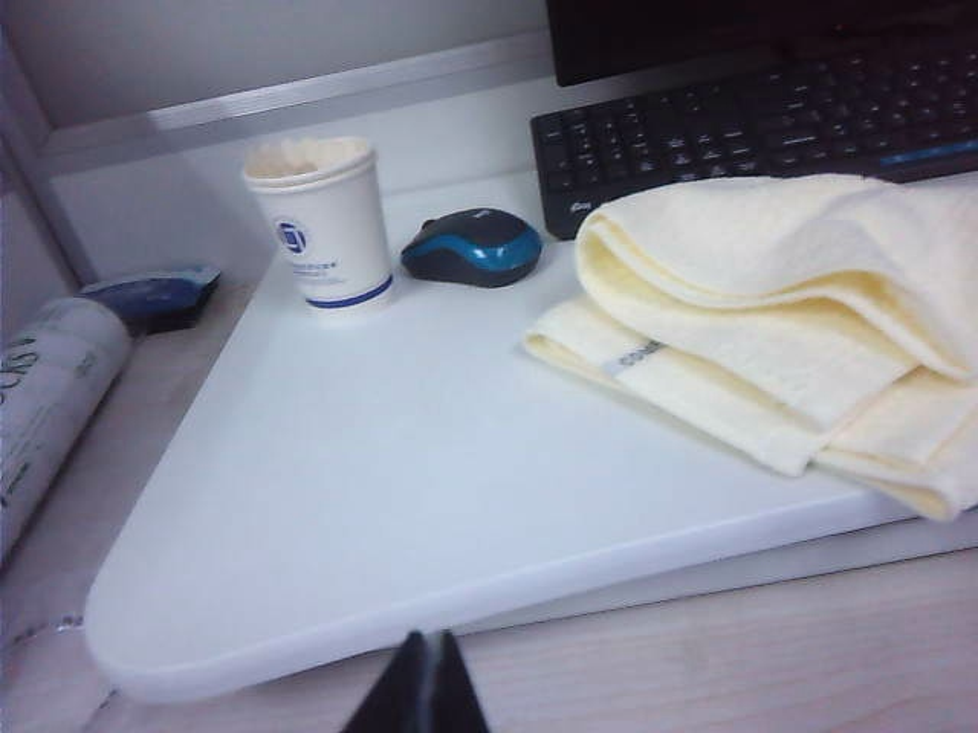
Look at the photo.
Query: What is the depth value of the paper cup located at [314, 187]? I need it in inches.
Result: 14.2 inches
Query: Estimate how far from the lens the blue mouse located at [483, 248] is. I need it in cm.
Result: 41.7 centimetres
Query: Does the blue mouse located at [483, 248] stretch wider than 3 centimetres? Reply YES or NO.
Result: YES
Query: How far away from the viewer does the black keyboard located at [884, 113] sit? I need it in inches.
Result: 18.5 inches
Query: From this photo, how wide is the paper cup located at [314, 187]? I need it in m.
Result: 0.061 metres
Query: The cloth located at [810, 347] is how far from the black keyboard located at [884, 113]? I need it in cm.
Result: 29.4 centimetres
